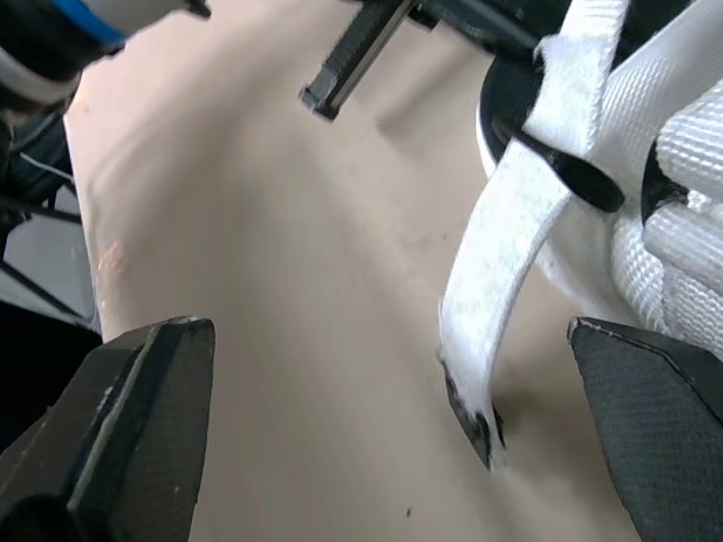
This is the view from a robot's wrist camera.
Given the spot at pixel [151, 225] and the spot at pixel [635, 238], the farther one from the lens is the spot at pixel [151, 225].
Out of the spot at pixel [565, 106] and the spot at pixel [501, 522], the one further from the camera is the spot at pixel [501, 522].
Straight-line distance, the spot at pixel [151, 225] to the spot at pixel [552, 535]: 22.3 cm.
The depth of the spot at pixel [435, 199] is 17.8 cm.
The z-distance from the camera to the spot at pixel [552, 535] is 11.6 cm.
The camera sees the spot at pixel [508, 3] at a depth of 12.9 cm.
